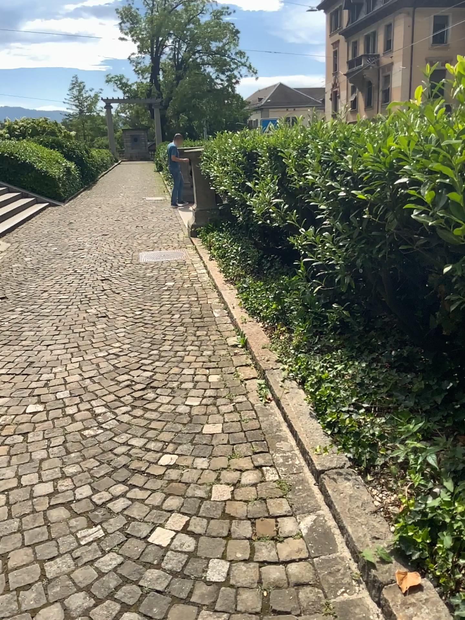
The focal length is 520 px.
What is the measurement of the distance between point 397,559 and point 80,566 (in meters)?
1.11

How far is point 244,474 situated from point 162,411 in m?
0.78

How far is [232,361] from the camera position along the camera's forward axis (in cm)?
360

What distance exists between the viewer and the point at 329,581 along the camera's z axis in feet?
5.76

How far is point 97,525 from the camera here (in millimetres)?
2051

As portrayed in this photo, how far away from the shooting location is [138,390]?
323cm

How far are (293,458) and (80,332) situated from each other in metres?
2.46

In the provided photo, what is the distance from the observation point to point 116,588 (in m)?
1.76

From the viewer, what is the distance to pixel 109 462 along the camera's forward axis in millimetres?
2469

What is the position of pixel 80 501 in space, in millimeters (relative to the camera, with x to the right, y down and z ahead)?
(-645, 843, 2193)

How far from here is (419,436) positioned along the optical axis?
222 centimetres

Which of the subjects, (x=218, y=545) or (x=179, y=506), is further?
(x=179, y=506)

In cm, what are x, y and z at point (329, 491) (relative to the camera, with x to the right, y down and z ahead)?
(40, 77, 211)

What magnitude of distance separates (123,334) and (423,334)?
2348mm

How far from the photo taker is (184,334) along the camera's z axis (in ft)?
13.6

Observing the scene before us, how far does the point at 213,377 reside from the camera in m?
3.36

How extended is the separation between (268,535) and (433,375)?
1235mm

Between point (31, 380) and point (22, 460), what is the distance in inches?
38.4

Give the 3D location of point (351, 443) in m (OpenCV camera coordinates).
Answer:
(0.55, 0.64, 2.36)
